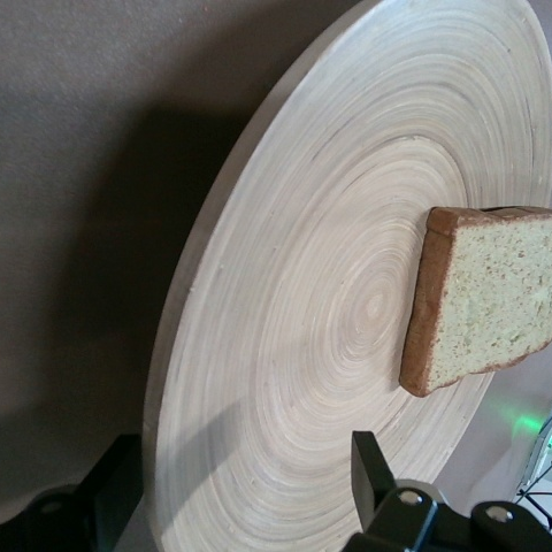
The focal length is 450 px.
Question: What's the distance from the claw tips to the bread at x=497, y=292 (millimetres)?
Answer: approx. 190 mm

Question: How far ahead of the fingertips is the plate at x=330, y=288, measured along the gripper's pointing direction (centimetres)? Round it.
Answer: approx. 5 cm

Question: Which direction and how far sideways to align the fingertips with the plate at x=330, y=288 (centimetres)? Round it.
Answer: 4 cm to the right

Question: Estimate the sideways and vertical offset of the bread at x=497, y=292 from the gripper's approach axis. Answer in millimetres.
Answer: 146 mm to the right; 45 mm up

